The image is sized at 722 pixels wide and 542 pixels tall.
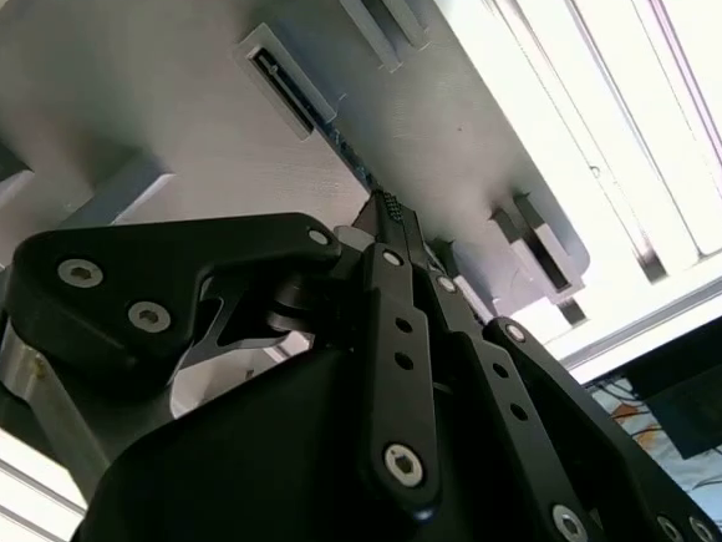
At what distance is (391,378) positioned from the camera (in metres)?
0.081

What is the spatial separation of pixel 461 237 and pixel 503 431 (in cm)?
13.2

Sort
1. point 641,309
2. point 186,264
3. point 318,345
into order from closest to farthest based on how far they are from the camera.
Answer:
point 186,264 → point 318,345 → point 641,309

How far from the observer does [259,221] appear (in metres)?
0.112

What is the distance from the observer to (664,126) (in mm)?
188

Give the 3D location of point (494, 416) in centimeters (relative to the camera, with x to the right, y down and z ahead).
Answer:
(2.3, 2.5, 8.5)

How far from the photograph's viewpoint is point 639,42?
17.2 cm

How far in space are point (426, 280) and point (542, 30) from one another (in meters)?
0.107

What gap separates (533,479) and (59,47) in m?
0.195

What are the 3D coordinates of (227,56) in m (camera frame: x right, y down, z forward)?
(-0.047, -0.075, 0.169)

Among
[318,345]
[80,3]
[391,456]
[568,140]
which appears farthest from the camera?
[568,140]

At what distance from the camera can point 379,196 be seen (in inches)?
6.40

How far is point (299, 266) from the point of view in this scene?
0.110 metres

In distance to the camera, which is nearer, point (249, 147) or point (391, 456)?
point (391, 456)

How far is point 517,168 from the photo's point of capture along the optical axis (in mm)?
191

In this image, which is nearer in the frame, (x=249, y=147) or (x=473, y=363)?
(x=473, y=363)

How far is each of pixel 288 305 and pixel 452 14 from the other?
119 mm

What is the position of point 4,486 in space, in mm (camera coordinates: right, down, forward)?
(-222, 134, 303)

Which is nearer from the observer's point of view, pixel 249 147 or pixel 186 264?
pixel 186 264

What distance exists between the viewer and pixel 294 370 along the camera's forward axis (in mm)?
83

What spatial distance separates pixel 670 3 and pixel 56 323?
0.666 ft

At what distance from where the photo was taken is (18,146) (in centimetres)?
18.5

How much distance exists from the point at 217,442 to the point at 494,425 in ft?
0.149
